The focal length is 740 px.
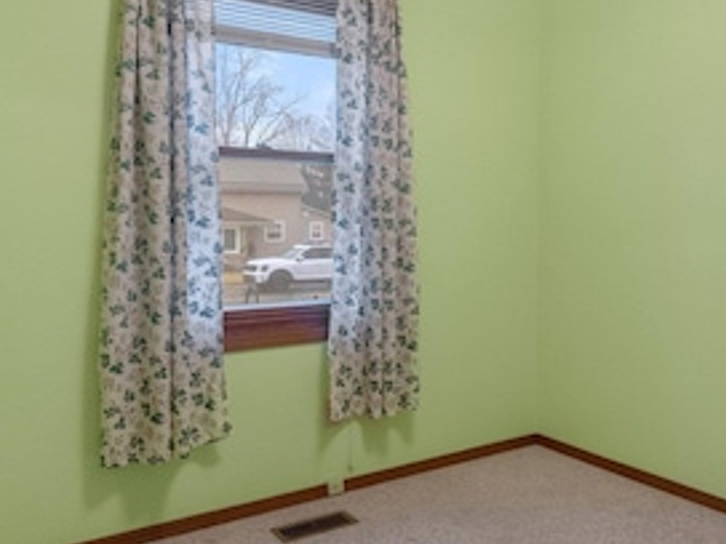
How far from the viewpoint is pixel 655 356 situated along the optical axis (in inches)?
124

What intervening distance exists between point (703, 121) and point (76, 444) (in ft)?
8.76

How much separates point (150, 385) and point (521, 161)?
2053mm

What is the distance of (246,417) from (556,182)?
6.08 ft

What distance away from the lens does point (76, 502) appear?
2789 mm

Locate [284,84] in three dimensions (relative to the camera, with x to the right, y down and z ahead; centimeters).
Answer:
(-31, -81, 317)

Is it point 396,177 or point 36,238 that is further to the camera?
point 396,177

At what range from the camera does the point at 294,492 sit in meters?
3.20

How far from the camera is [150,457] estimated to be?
2.77m

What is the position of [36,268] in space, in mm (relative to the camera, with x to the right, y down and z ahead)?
(-1070, -27, 2676)

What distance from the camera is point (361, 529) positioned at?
9.62 feet

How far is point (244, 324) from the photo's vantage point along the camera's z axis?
3071mm

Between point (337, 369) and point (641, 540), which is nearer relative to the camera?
point (641, 540)

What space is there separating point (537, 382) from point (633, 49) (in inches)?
69.3

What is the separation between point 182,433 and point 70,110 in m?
1.20

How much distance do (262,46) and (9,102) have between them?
97 centimetres

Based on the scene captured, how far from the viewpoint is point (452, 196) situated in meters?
3.50

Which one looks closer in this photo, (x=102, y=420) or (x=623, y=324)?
(x=102, y=420)

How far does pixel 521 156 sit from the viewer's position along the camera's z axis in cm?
370

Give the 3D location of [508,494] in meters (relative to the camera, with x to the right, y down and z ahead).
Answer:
(0.65, 0.95, 3.20)

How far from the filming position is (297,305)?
321 cm
